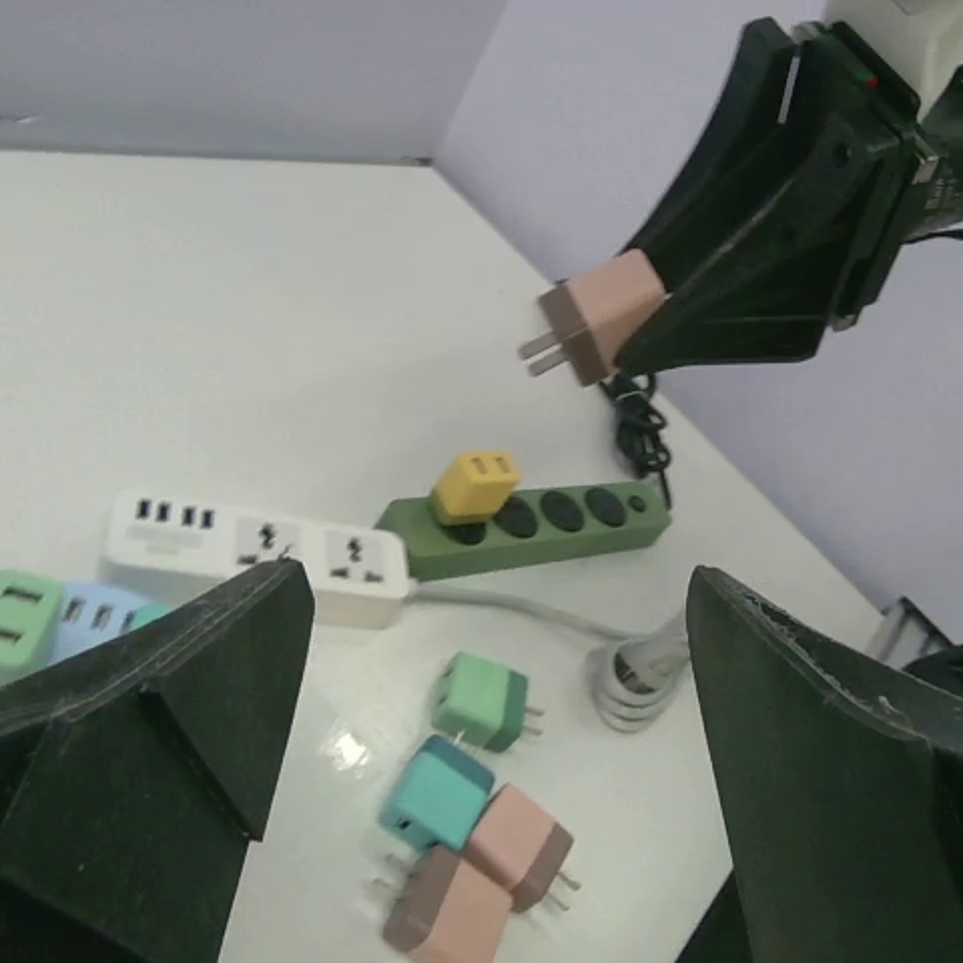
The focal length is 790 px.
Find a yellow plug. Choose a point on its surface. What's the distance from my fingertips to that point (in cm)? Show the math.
Where the fingertips would meet: pixel (496, 574), depth ≈ 15.0 cm
Yellow plug: pixel (482, 480), depth ≈ 46.5 cm
Ahead = object depth − fingertip depth = 46.5 − 15.0 = 31.5 cm
Right of the fingertips ≈ -1.8 cm
Down from the fingertips ≈ -2.1 cm
Straight-line distance = √(ahead² + right² + down²) = √(31.5² + (-1.8)² + (-2.1)²) = 31.6 cm
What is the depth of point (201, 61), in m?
0.660
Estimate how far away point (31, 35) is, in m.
0.559
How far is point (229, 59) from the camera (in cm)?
67.7
